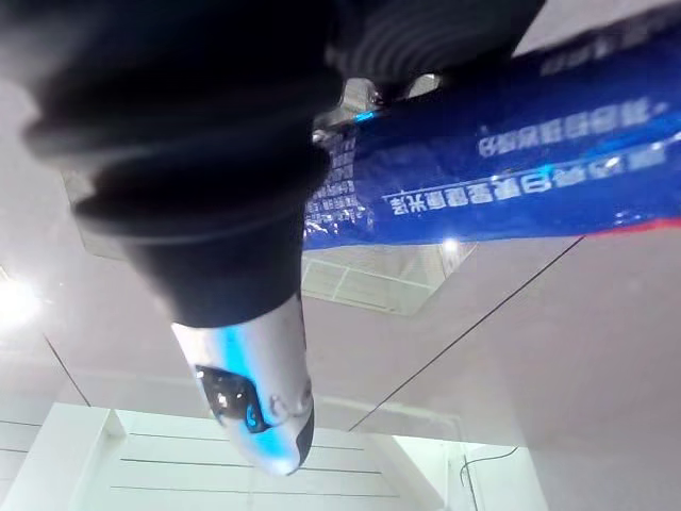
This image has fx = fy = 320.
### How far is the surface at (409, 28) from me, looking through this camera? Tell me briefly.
That's 0.060m.

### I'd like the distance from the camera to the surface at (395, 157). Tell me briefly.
Somewhere near 0.080m.

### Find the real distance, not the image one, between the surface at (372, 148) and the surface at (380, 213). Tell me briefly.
It comes to 0.018m.

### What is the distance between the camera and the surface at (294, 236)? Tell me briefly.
About 0.070m from the camera.

